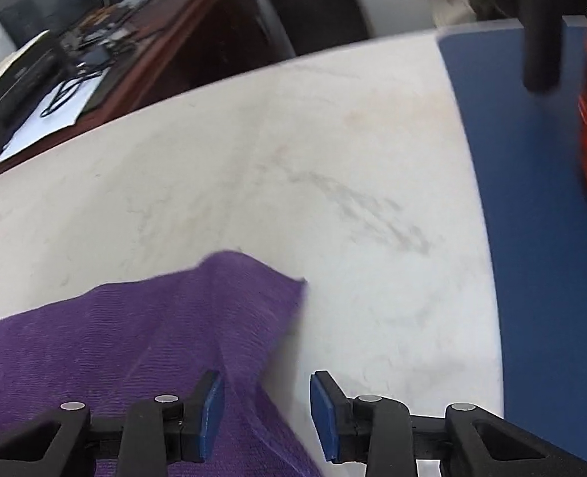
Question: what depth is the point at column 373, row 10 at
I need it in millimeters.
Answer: Approximately 1597 millimeters

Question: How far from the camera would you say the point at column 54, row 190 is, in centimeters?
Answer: Approximately 43.2 centimeters

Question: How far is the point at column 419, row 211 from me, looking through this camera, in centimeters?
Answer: Approximately 22.4 centimeters

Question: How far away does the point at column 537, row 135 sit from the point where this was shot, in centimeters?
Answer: Approximately 22.7 centimeters

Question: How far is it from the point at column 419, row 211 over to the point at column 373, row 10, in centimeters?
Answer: Approximately 169.1 centimeters

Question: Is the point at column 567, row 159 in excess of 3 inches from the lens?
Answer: Yes

